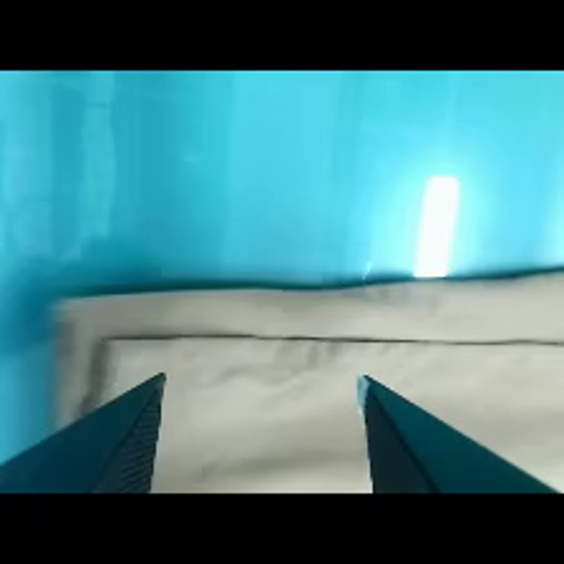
1. distance camera the surface at <187, 255>
Measure in inches.
9.3 in
2. Estimate the distance from the camera to the surface at <248, 315>. Measure in inches.
10.1 in
3. is the surface at <547, 346> behind the surface at <96, 86> depth-wise
yes
4. In this picture, how far from the camera is the surface at <524, 109>? Measure in inches.
11.1 in
5. For this image, is the surface at <89, 152> less than 3.9 in away from the camera?
no
6. The surface at <497, 190> to the surface at <187, 255>, how far? Measure in inches.
6.0 in
7. Estimate depth: the surface at <497, 190>. Measure in inches.
11.3 in
8. how far between the surface at <524, 109> and the surface at <248, 315>
Measure in inches.
6.4 in
